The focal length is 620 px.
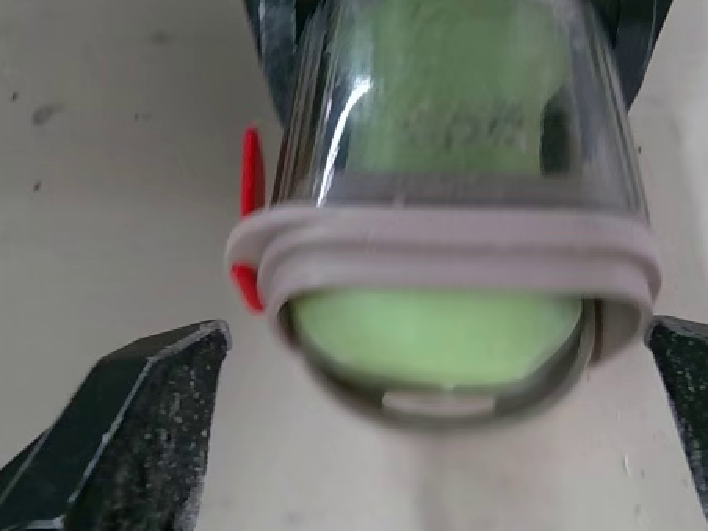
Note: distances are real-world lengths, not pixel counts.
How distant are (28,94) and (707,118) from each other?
18.3cm

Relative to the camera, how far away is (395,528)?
5.00 inches

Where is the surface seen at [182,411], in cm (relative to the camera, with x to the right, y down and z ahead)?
(-2.3, 1.9, 8.1)

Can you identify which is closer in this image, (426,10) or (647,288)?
(647,288)

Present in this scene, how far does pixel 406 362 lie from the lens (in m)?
0.093

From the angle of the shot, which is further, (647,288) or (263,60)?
(263,60)

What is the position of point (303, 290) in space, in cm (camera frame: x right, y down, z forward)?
(-0.8, 0.4, 9.2)

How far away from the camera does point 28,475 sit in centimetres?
6.0

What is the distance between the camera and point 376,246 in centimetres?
9.1

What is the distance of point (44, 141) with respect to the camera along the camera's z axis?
162mm

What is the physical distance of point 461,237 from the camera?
90 millimetres

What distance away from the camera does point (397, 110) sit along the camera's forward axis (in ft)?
0.351

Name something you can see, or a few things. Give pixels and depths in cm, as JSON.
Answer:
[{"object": "case", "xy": [448, 163], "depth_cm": 9.9}]

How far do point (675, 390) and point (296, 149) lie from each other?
0.073 m

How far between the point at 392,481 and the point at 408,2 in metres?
0.098

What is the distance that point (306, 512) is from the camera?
0.127 m

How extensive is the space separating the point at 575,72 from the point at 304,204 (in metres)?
0.058
